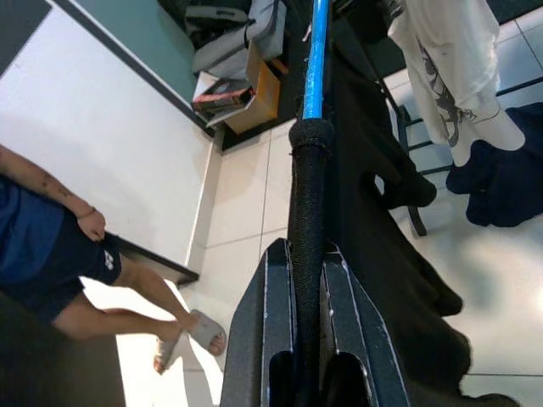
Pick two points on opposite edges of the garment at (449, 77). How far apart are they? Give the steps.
True size: about 16.2 cm
Opposite edges: (412, 88), (496, 64)
Size in pixels = sqrt((496 - 412)^2 + (88 - 64)^2) = 87 px
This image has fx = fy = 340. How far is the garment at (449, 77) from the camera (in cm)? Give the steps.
Distance from the camera = focal length * true size / size in pixels = 340 * 16.2 / 87 = 63.3 cm
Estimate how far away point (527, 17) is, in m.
1.11
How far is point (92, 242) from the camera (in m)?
1.00
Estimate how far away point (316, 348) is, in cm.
8.2
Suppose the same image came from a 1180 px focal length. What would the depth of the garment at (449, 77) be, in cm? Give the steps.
Distance from the camera = focal length * true size / size in pixels = 1180 * 16.2 / 87 = 219.7 cm
